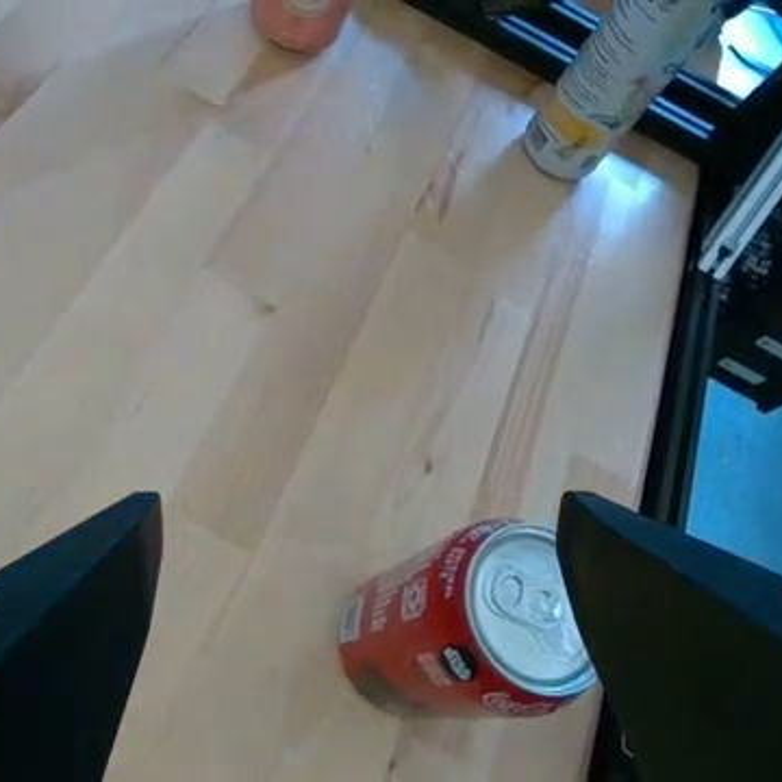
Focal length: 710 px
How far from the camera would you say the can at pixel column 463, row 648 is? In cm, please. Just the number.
22.1
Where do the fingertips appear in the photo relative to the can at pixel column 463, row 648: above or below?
above
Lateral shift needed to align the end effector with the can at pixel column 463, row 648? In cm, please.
right 4.5
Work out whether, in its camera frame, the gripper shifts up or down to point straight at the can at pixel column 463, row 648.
down
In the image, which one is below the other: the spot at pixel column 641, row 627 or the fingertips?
the spot at pixel column 641, row 627
